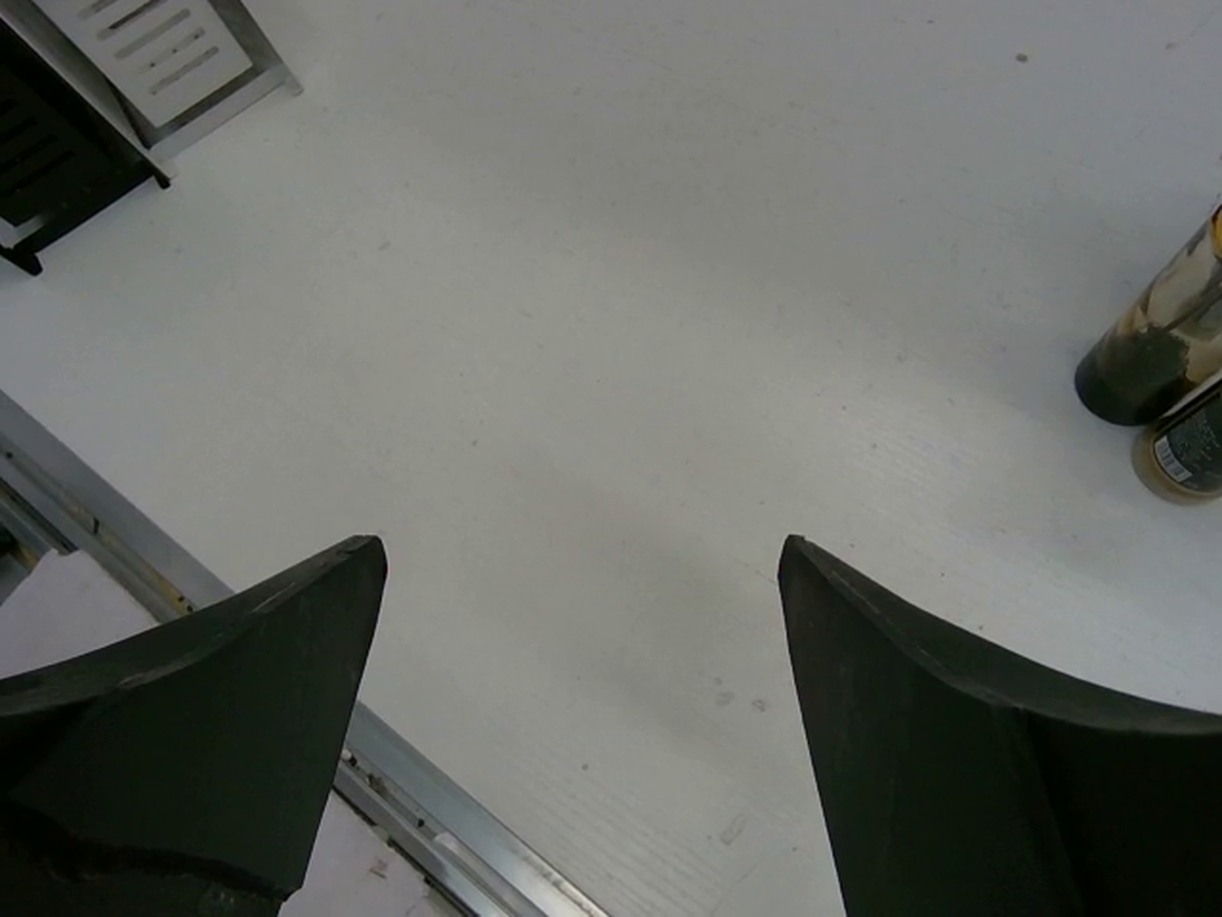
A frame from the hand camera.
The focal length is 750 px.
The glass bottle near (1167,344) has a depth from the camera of twenty-eight centimetres.
